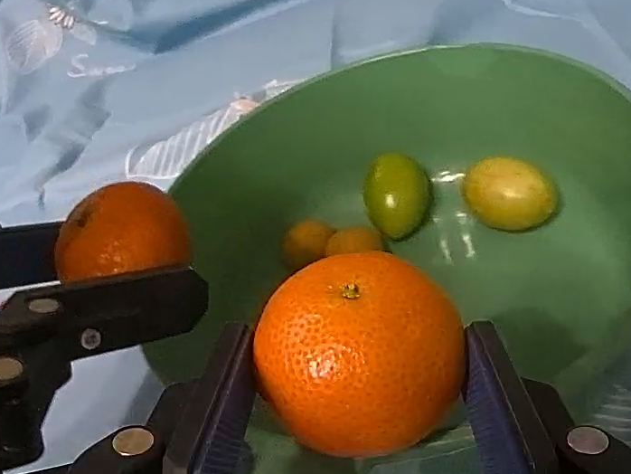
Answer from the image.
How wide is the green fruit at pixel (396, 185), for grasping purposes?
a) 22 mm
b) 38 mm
b
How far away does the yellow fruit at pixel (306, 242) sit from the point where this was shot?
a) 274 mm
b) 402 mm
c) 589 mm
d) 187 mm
a
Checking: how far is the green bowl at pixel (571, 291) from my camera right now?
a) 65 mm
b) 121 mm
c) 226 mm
c
